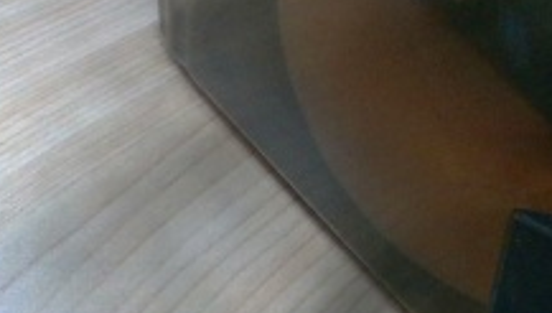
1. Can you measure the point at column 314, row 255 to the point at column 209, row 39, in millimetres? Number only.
67
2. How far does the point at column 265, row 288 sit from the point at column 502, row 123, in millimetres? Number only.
74
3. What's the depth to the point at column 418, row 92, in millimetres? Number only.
115
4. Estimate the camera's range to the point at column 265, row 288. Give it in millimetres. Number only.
146
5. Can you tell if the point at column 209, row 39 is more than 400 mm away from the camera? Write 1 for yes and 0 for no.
0
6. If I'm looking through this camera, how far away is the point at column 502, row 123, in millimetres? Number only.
98
